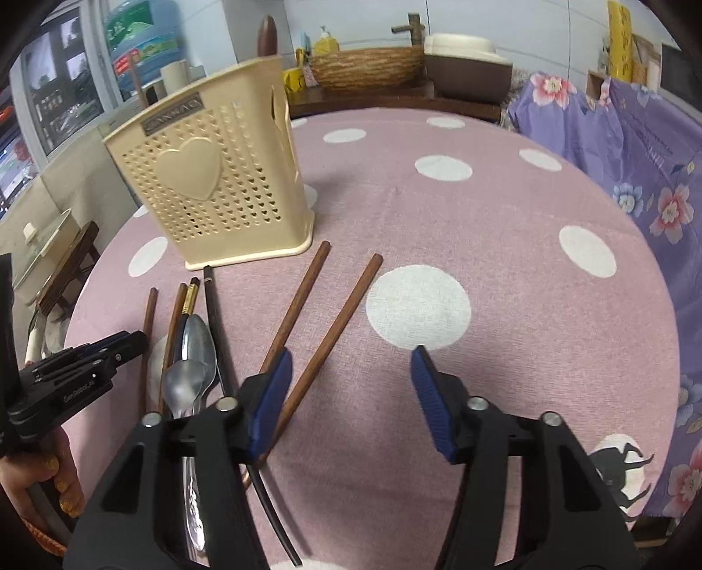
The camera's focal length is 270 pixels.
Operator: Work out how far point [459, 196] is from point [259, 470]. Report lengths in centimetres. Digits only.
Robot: 28.3
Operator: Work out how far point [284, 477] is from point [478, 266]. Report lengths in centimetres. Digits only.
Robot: 19.2
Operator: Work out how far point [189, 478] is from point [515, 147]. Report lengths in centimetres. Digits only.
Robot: 52.6
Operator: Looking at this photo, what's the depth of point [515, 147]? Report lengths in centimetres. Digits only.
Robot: 32.4
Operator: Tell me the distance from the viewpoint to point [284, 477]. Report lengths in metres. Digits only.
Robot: 0.114
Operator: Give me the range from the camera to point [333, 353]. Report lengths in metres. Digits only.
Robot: 0.161
